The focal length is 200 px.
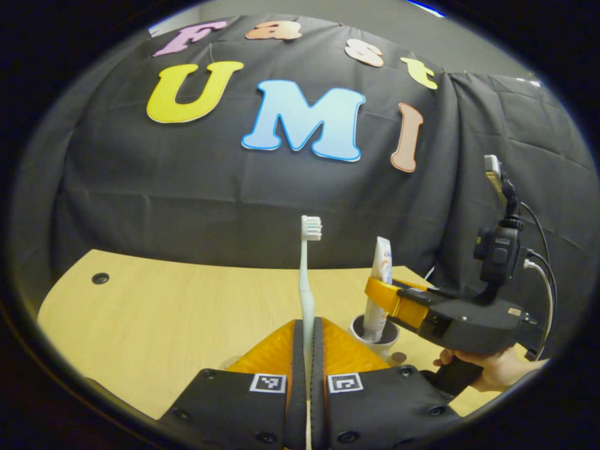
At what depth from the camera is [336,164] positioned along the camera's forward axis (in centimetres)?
68.9

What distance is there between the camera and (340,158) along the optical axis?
2.252 feet

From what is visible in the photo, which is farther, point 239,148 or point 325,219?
point 325,219

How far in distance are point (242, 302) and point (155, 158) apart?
2.106ft

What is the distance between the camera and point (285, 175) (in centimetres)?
67.8

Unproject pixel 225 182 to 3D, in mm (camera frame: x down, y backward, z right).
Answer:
(-166, -640, -260)

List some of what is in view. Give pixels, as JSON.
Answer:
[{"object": "toothbrush", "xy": [307, 305]}]

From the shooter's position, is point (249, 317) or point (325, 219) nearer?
point (249, 317)

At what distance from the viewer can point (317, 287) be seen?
0.538 metres

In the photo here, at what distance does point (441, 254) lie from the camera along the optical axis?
89.2 cm

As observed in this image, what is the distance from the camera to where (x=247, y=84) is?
1.792ft

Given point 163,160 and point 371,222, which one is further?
point 371,222

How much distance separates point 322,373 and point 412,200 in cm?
89.4

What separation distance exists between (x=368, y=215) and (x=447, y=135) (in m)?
0.661

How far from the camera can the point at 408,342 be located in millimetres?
319

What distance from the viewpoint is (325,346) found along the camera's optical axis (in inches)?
3.58

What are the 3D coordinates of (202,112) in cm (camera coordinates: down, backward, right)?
(-47.8, -55.9, -37.0)

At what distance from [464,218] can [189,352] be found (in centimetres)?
119.7
